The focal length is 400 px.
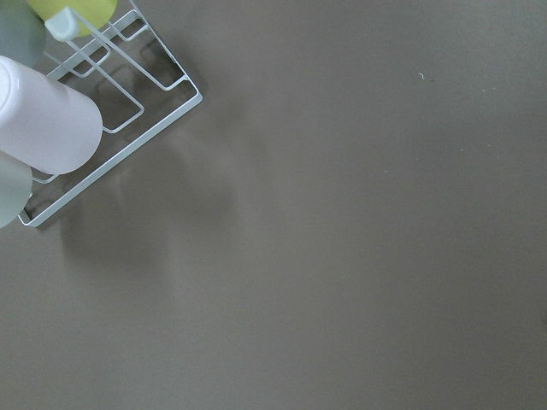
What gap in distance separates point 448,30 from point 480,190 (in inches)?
6.64

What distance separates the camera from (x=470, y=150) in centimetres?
38.2

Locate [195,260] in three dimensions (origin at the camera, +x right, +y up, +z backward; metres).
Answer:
(-0.079, -0.053, -0.397)

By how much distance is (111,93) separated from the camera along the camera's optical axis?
0.440m

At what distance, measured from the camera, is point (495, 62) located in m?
0.394

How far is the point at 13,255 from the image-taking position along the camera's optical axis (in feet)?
1.387

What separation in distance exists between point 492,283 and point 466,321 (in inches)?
1.67

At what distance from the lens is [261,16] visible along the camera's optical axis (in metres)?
0.435

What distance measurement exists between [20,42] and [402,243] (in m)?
0.387

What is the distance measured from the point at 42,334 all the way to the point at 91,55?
308 millimetres

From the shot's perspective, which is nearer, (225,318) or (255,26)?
(225,318)

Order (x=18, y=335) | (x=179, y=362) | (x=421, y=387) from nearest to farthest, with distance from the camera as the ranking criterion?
(x=421, y=387), (x=179, y=362), (x=18, y=335)

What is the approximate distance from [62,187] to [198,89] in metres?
0.180

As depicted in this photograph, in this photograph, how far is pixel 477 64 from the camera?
396 mm

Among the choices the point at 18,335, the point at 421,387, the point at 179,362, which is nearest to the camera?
the point at 421,387

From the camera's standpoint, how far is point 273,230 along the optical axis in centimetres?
39.2

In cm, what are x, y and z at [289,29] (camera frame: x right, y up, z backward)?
(1.7, 19.2, -42.8)

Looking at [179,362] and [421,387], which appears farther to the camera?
[179,362]

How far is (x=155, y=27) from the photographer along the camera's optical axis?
0.450 m

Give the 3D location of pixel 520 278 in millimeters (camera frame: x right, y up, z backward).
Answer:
(221, -64, -357)

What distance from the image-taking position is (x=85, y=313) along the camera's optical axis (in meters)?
0.402

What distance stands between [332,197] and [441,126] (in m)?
0.127
